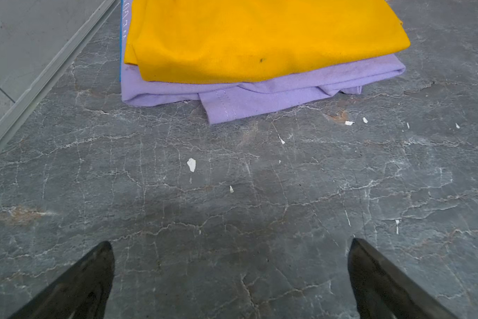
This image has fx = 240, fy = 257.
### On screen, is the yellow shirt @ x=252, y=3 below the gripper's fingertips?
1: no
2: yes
1: no

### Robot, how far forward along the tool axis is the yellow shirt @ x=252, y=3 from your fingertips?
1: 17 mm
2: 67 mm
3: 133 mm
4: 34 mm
3: 133 mm

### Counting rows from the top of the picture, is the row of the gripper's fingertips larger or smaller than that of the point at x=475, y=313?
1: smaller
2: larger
1: smaller

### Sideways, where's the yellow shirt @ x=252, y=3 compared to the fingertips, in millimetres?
right: 16 mm

